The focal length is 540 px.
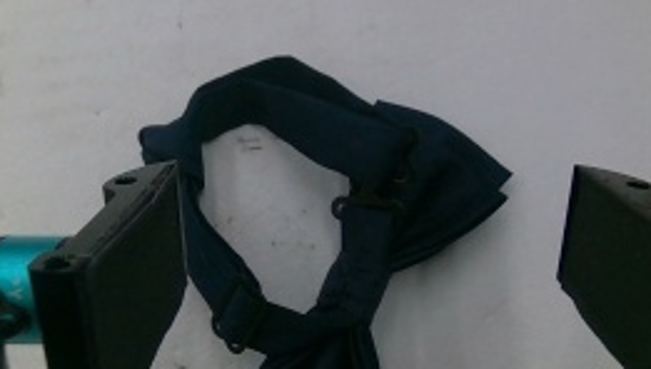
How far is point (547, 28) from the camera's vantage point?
0.612 feet

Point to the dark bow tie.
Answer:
(340, 282)

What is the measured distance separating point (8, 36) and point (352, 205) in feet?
0.51

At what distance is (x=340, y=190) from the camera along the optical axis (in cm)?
17.5

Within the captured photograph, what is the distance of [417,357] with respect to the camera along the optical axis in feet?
0.52

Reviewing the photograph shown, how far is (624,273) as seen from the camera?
0.09 meters

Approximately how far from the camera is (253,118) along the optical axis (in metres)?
0.18

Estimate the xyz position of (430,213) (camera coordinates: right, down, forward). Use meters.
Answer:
(0.031, 0.009, 0.162)

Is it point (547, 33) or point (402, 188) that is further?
point (547, 33)

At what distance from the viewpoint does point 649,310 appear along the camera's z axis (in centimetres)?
8.2

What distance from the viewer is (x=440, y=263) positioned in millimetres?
165

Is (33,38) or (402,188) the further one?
(33,38)

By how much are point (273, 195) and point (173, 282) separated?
0.262 ft

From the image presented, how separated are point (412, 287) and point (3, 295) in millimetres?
115

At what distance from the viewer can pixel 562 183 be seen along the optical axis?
0.17 m

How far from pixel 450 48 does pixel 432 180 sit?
0.05m

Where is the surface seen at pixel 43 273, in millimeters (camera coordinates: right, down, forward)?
(-36, 11, 68)
